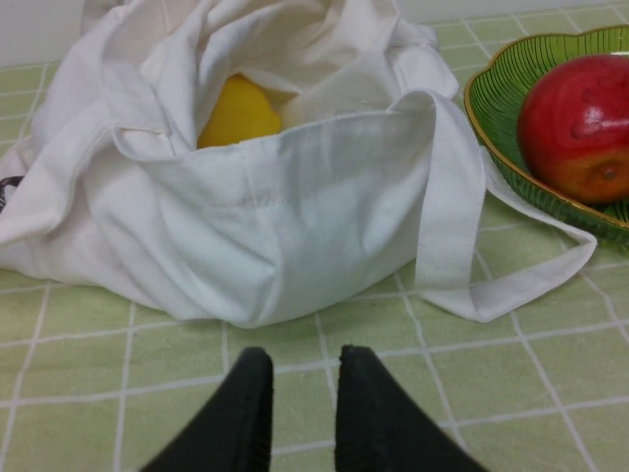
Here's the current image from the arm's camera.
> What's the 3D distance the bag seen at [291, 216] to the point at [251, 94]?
About 11.2 cm.
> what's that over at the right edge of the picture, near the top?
a red fruit in a green dish
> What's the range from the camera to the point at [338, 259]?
About 28.5 cm.
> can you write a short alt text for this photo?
a white cloth bag with something yellow inside sits on a green tiled counter, next to a green dish holding a red fruit.
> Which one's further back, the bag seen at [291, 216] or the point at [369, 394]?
The bag seen at [291, 216].
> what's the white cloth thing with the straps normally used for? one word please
carrying
